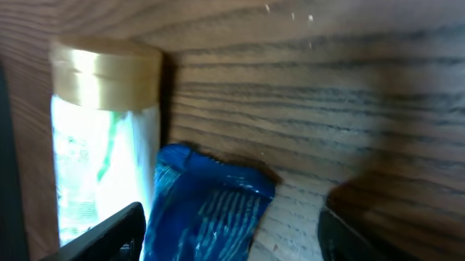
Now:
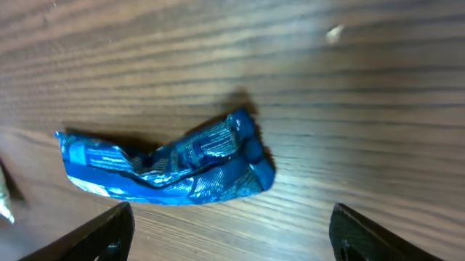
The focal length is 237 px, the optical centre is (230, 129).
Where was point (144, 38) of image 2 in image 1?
out of view
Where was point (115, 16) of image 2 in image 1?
out of view
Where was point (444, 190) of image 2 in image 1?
out of view
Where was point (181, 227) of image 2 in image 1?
out of view
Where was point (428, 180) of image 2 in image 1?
out of view
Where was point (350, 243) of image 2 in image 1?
on the gripper
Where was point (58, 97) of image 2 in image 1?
out of view
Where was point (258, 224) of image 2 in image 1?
out of view
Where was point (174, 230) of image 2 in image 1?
out of view
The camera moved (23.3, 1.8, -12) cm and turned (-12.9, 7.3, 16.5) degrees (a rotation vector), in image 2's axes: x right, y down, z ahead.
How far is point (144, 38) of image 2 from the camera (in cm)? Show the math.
In image 1: out of view, so can't triangulate
Depth ≈ 14.7 cm
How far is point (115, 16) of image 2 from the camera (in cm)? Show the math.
In image 1: out of view, so can't triangulate
Depth ≈ 14.7 cm
